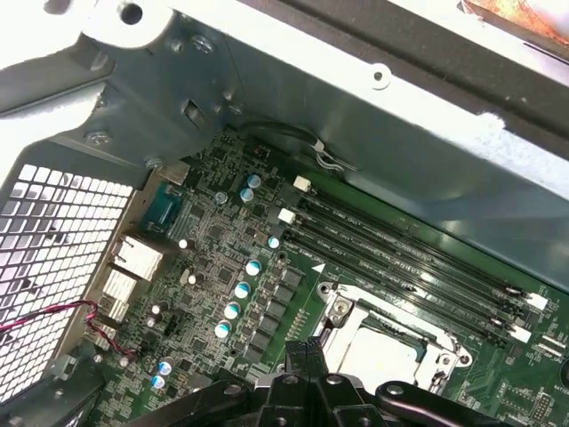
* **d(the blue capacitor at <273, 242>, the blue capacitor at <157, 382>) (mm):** 107
